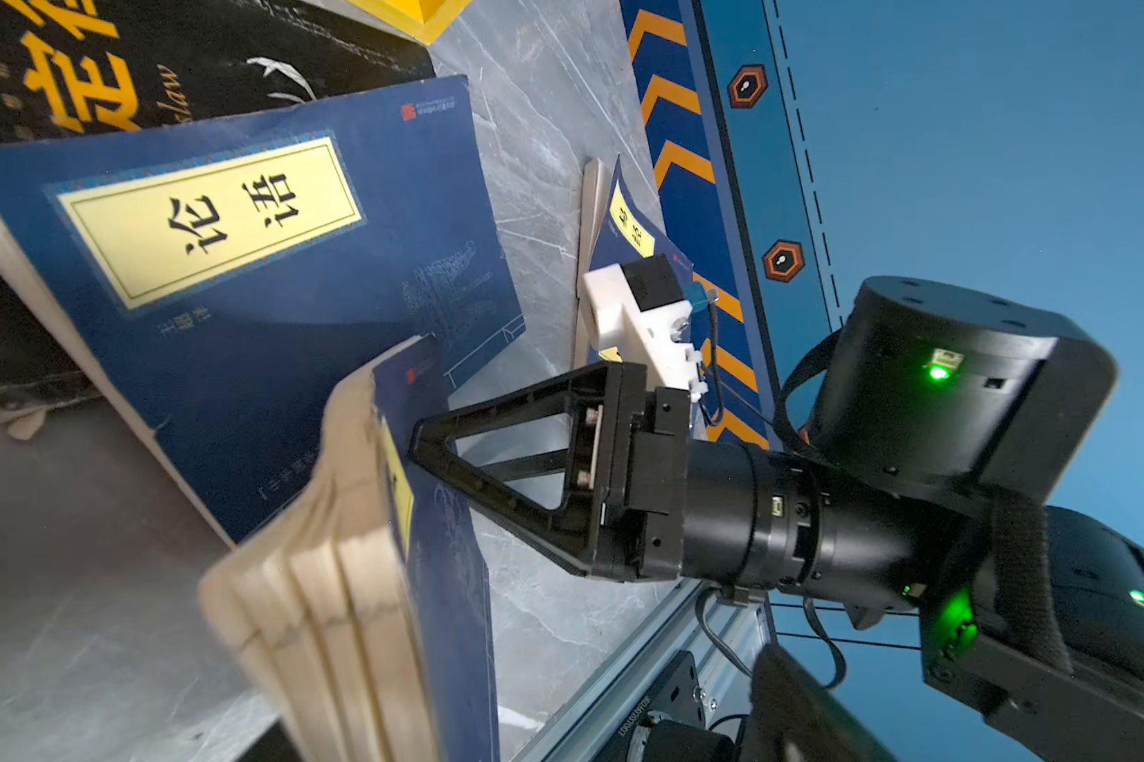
The camera sees the yellow label at (x=170, y=229) at a depth of 15 cm.
The depth of the book at (x=230, y=255) is 16 cm.
